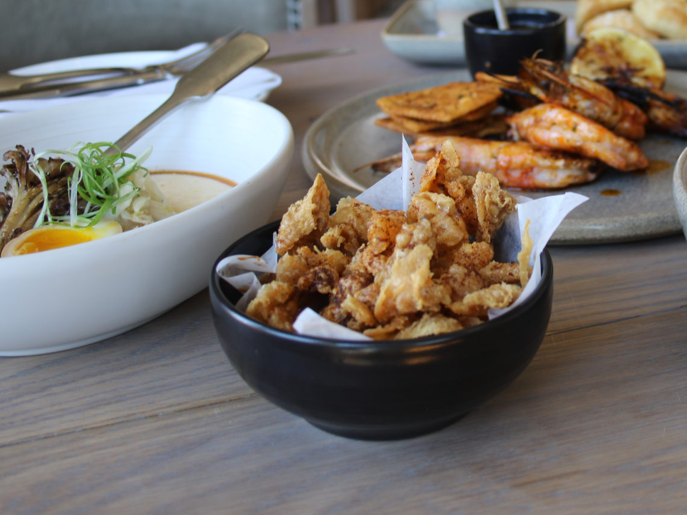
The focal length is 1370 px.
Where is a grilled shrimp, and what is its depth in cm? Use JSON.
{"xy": [514, 161], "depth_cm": 69.9}
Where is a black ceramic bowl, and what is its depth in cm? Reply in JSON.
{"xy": [377, 368], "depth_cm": 49.2}
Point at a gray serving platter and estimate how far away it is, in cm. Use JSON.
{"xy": [608, 194], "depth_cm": 70.8}
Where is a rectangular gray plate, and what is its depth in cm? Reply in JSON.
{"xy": [676, 53], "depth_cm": 93.0}
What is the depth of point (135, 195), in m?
0.61
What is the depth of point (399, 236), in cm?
52.5
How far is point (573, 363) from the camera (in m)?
0.57
